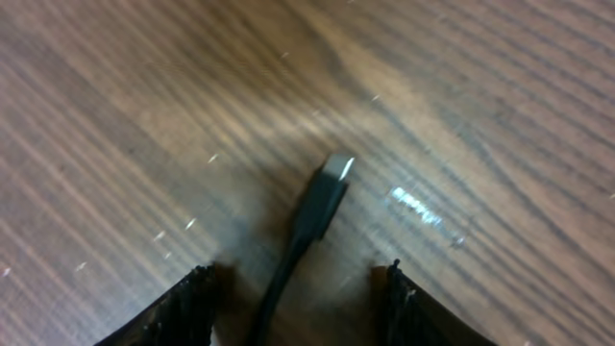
Report the depth value at pixel column 451, row 110. Use cm. Number only.
10.6
Estimate how far from the lens pixel column 407, row 111 is. Use cm. Number only.
10.6
Taking pixel column 451, row 323 as the closer one, how much farther is pixel column 583, row 104? Use cm. Number only.
4.4
How far away from the viewer does pixel column 226, row 255 sit? Use cm. Number only.
10.2
Along the viewing direction, how far away is pixel column 222, row 52? Use cm. Number only.
11.0
the depth at pixel column 178, row 148? Use cm. Number only.
10.6
I need the actual distance from pixel column 222, row 52 to pixel column 451, row 110, not the on-screen one. Use cm. Number only.
8.2
